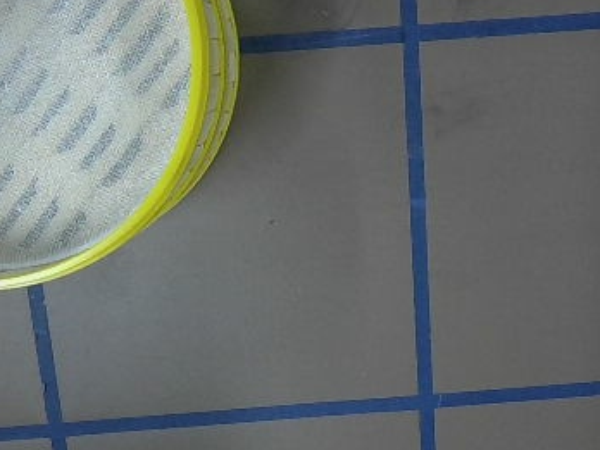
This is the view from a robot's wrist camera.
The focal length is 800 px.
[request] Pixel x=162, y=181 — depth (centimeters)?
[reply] 36.6 cm
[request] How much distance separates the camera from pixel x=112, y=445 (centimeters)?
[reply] 53.8 cm
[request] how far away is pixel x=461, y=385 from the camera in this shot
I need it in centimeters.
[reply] 51.7 cm
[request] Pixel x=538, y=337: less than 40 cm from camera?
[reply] no
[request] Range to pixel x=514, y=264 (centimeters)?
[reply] 49.7 cm
